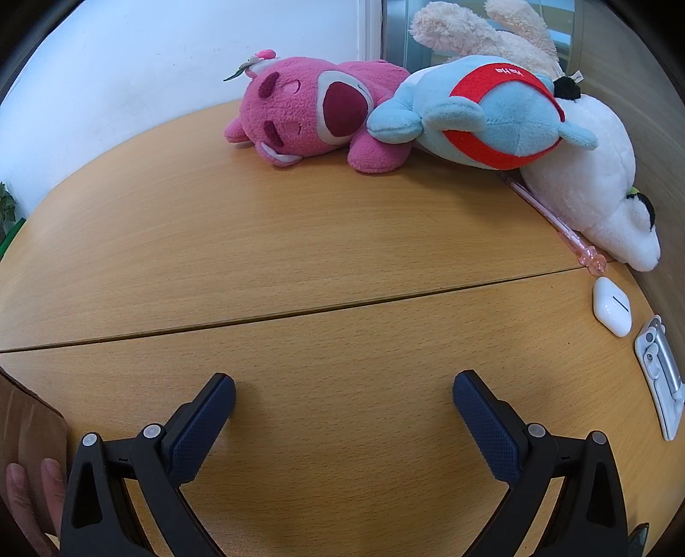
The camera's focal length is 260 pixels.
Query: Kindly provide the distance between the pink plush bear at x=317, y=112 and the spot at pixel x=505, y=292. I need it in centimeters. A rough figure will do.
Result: About 20 centimetres.
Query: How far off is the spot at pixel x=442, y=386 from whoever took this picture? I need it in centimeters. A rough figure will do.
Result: About 11 centimetres.
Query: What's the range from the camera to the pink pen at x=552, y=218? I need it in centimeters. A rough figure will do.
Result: About 19 centimetres.
